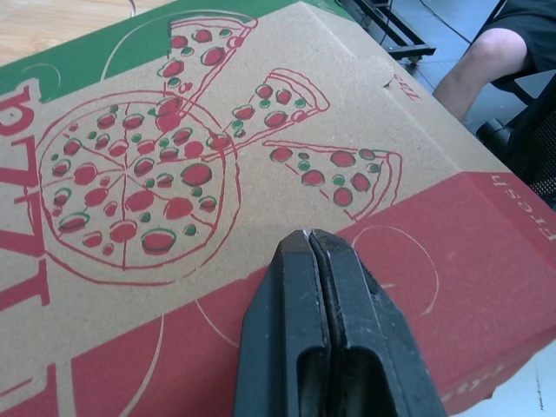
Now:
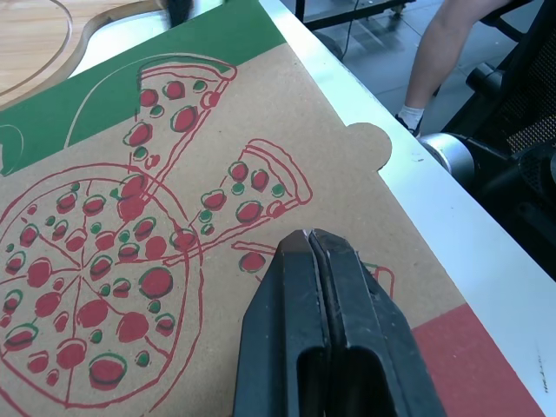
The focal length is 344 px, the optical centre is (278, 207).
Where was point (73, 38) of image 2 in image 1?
hidden
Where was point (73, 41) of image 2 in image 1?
hidden
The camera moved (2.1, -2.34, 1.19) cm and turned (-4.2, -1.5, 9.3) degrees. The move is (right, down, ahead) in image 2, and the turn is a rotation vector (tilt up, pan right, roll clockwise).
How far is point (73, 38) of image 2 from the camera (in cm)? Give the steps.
Match in image 1: hidden, so can't triangulate
Estimated depth ≈ 29.7 cm
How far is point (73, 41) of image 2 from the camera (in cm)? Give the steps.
Match in image 1: hidden, so can't triangulate
Estimated depth ≈ 29.5 cm
